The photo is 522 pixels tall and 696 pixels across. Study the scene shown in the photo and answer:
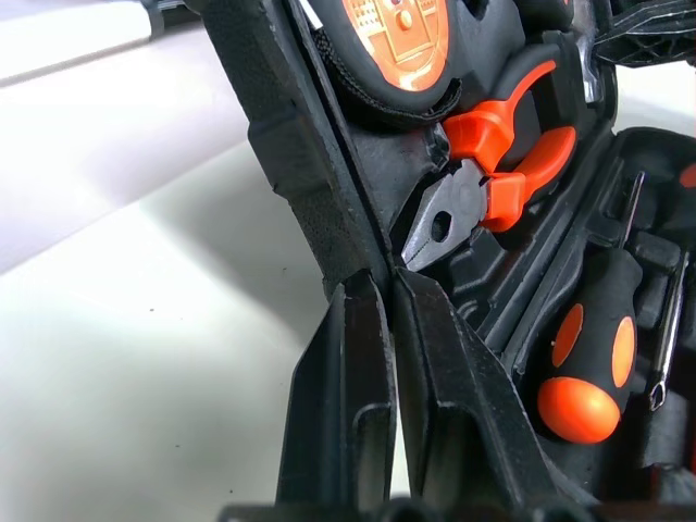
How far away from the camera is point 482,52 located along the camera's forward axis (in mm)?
128

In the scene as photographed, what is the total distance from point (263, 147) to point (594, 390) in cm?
10.5

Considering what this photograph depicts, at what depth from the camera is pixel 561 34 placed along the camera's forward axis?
16.2 centimetres

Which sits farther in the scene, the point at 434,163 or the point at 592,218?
the point at 592,218

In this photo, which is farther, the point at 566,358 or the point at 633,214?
the point at 633,214

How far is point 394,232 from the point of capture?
0.355 ft

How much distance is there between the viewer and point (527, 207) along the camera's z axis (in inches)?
6.10

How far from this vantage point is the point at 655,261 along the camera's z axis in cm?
16.3

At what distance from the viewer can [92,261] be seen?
154mm

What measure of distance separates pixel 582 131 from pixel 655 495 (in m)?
0.140

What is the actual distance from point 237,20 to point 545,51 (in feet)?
0.383

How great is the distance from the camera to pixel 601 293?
0.461 ft

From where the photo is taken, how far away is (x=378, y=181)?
0.108 meters

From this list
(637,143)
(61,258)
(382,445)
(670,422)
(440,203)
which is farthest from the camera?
(637,143)

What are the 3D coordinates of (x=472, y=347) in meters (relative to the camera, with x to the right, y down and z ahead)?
(0.019, 0.014, 0.069)

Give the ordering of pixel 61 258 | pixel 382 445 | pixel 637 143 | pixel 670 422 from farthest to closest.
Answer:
pixel 637 143, pixel 61 258, pixel 670 422, pixel 382 445

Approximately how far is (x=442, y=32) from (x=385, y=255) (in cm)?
5.9

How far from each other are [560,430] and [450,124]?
0.298 ft

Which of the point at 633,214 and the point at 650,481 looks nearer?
the point at 650,481

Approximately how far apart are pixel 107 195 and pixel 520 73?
17.2 centimetres

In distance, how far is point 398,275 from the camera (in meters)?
0.091

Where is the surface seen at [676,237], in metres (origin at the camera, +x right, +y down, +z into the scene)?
(0.131, -0.010, 0.173)

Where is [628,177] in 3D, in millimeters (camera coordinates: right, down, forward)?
(119, -37, 186)
